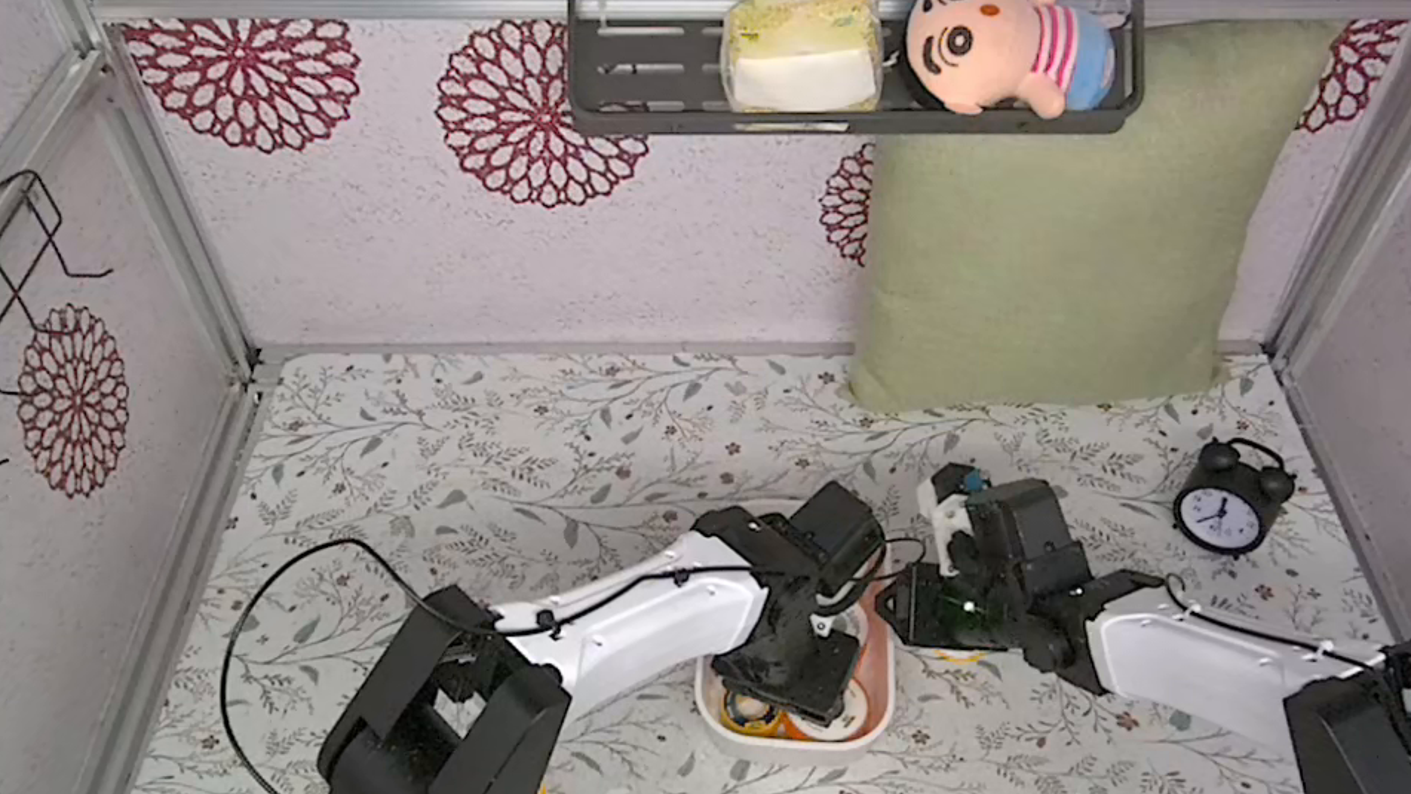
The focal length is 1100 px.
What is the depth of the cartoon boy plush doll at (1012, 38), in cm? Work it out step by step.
Edges: (910, 30), (1114, 47)
Actual span: about 16.8 cm
Span in pixels = sqrt((1114 - 910)^2 + (47 - 30)^2) = 205 px
Depth = focal length * actual span / span in pixels = 1100 * 16.8 / 205 = 90.1 cm
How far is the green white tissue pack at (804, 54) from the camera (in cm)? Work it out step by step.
Edges: (724, 54), (883, 54)
Actual span: about 13.1 cm
Span in pixels = 883 - 724 = 159 px
Depth = focal length * actual span / span in pixels = 1100 * 13.1 / 159 = 90.6 cm
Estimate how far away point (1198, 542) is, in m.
1.067
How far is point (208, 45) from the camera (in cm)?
99.9
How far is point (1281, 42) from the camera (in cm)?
96.4
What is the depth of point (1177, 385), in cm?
119.4
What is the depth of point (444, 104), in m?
1.053
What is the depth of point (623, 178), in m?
1.129
